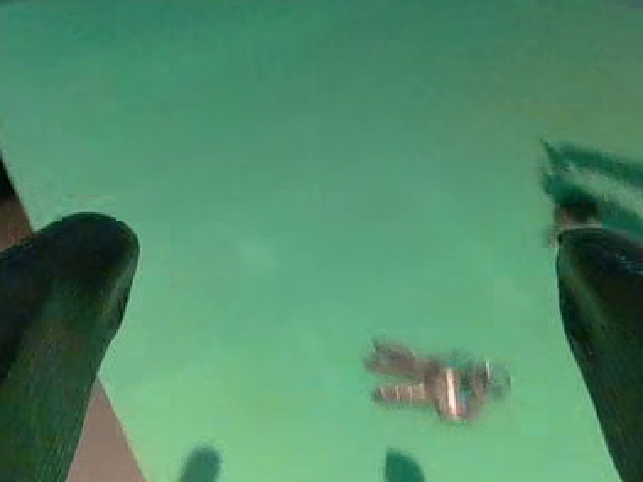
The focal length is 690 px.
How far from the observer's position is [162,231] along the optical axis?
1.109ft

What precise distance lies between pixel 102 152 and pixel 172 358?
145 mm

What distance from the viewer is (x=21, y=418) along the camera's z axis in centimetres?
6.8

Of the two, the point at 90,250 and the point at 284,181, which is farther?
the point at 284,181

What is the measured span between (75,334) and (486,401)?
0.229 metres

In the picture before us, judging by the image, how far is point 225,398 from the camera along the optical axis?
0.280 m

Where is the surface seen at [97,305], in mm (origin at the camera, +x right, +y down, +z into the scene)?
(-29, 8, 88)

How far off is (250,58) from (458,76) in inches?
5.27

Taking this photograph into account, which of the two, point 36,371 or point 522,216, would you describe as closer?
point 36,371

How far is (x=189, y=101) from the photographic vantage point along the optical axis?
1.350 feet

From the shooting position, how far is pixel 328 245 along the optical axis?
0.335 m

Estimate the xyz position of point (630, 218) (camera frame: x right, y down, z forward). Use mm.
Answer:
(153, -12, 350)

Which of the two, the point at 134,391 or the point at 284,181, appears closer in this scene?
the point at 134,391

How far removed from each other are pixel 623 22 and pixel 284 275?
0.317m

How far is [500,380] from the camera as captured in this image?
288 millimetres

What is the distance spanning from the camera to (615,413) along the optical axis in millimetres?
89

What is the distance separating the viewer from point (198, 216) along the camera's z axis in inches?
13.62

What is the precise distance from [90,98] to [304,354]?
22.3cm

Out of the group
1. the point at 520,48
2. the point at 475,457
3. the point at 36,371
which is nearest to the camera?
the point at 36,371

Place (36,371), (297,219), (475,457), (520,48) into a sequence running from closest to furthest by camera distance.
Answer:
(36,371) < (475,457) < (297,219) < (520,48)

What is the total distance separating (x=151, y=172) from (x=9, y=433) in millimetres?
314

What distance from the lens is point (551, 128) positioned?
39.7 cm

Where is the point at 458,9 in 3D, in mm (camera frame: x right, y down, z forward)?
(98, -166, 489)
